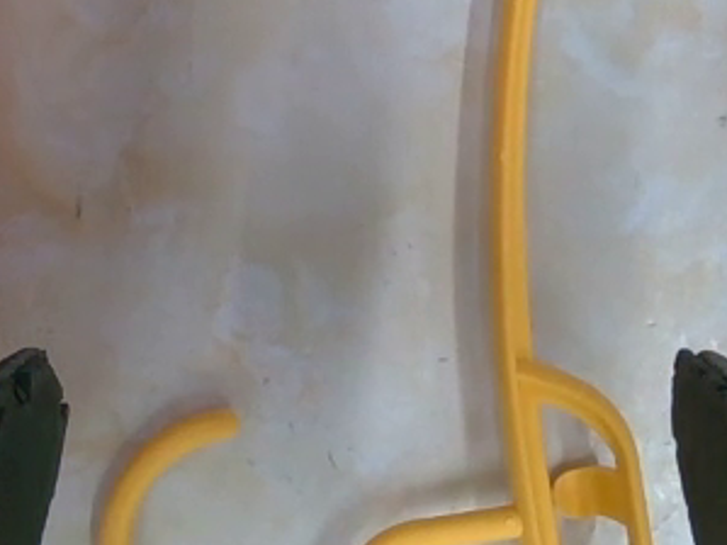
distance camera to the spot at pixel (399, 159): 0.22 m
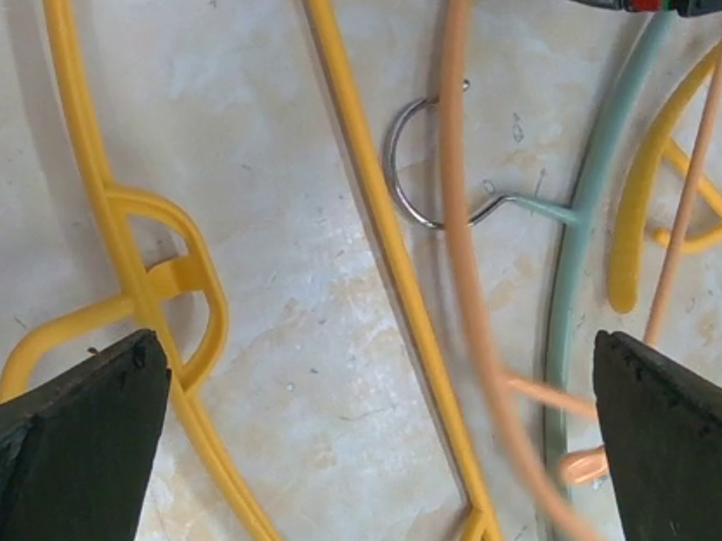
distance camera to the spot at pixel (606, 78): 0.30 m
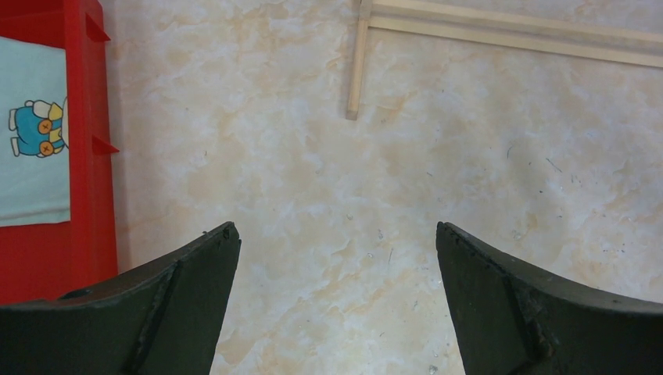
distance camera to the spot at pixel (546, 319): 0.07 m
